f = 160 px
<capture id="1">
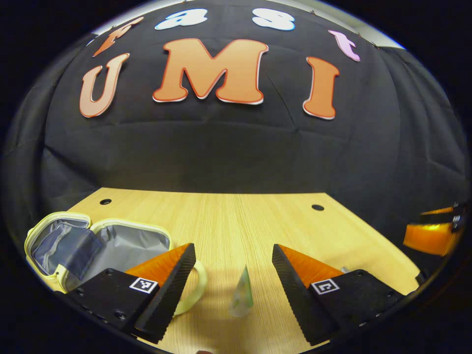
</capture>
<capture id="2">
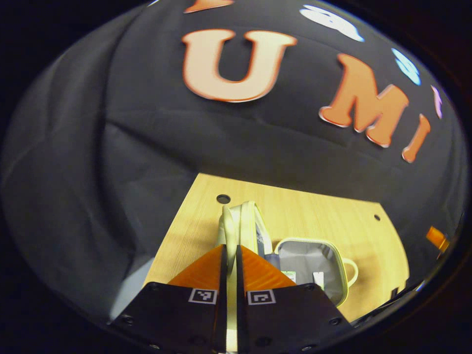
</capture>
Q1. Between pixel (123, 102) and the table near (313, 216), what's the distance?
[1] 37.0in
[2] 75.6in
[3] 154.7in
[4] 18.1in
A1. [1] 37.0in

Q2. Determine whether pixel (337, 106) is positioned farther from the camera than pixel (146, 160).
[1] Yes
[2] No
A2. [2] No

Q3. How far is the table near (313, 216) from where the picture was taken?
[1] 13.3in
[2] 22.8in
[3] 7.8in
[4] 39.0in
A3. [2] 22.8in

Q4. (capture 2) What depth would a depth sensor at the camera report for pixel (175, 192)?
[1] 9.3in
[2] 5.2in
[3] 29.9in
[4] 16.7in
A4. [3] 29.9in

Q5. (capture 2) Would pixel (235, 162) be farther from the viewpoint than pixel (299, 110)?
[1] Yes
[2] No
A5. [1] Yes

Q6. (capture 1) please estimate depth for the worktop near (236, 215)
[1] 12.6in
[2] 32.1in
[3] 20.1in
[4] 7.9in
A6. [3] 20.1in

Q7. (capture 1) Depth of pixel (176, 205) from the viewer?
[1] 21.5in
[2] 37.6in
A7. [1] 21.5in

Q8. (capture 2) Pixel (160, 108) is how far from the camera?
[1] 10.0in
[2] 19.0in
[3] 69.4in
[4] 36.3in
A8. [2] 19.0in

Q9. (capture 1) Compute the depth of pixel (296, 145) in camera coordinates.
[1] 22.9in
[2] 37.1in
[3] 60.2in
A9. [1] 22.9in

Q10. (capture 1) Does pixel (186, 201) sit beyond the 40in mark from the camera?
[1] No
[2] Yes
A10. [1] No

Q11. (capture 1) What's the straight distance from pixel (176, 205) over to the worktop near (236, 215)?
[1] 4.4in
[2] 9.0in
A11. [2] 9.0in

